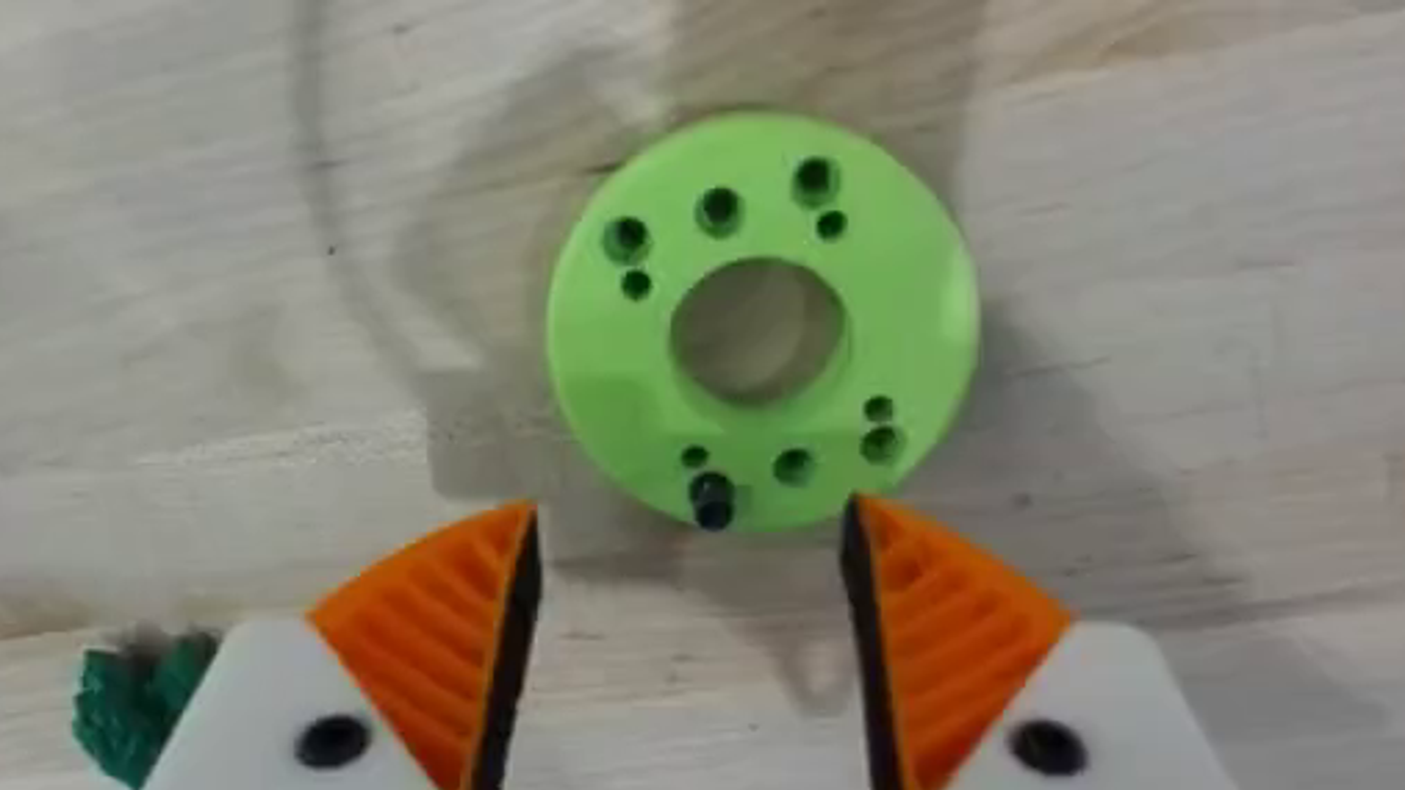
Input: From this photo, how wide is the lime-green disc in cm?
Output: 8.7 centimeters
